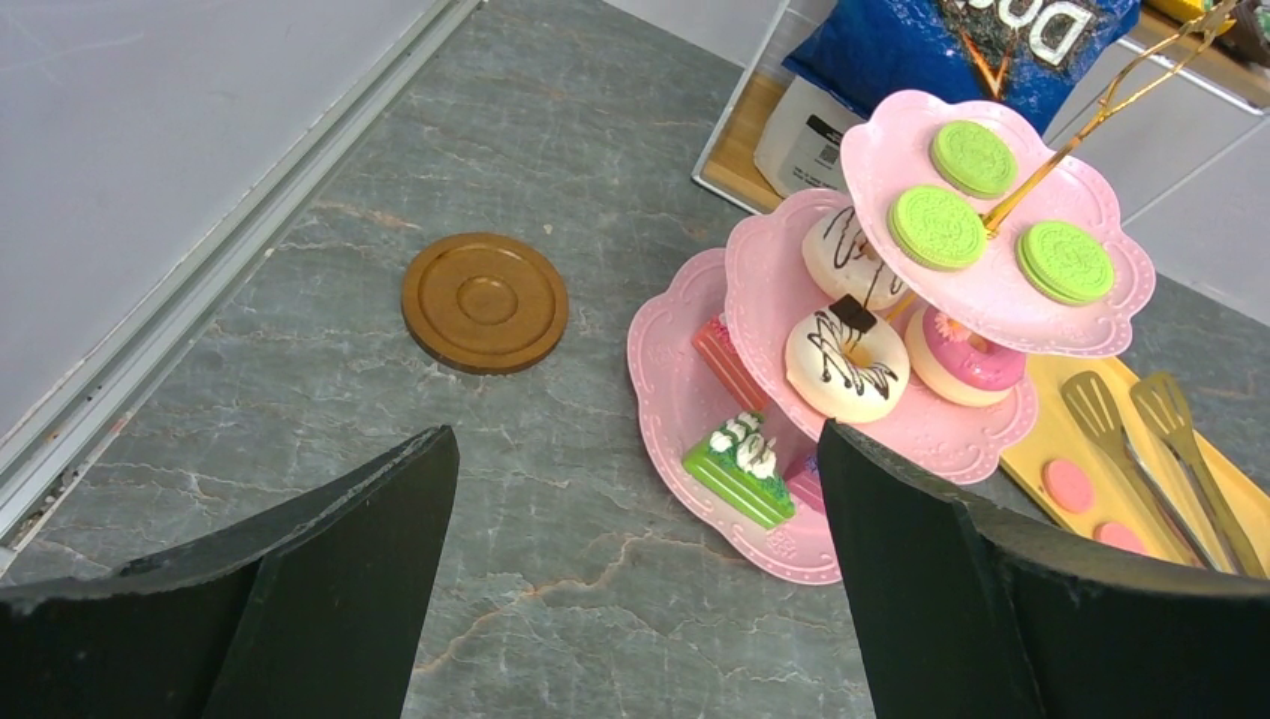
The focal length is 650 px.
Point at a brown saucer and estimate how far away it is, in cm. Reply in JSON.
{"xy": [482, 291], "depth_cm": 43.8}
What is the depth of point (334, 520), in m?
0.089
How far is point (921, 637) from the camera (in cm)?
9.8
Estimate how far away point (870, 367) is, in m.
0.340
